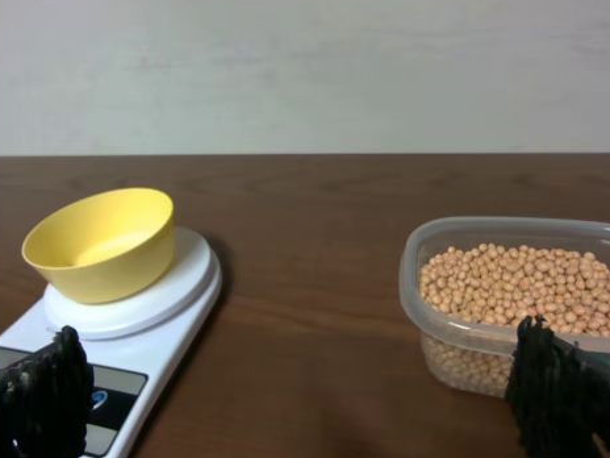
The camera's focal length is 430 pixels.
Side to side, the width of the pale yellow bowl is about ten centimetres.
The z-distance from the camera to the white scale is thirty-one centimetres.
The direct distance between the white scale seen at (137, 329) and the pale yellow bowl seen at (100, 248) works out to eleven centimetres.
